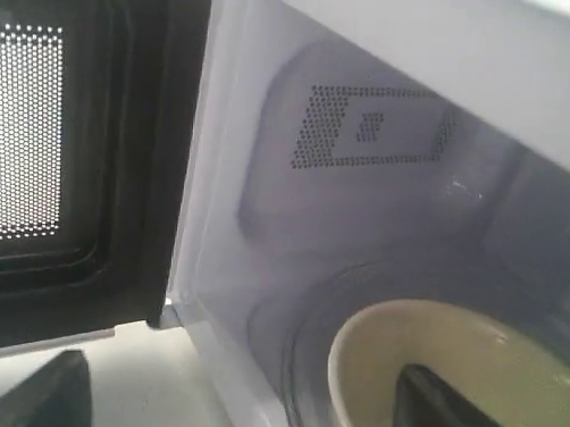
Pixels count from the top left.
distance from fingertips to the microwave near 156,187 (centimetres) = 18.2
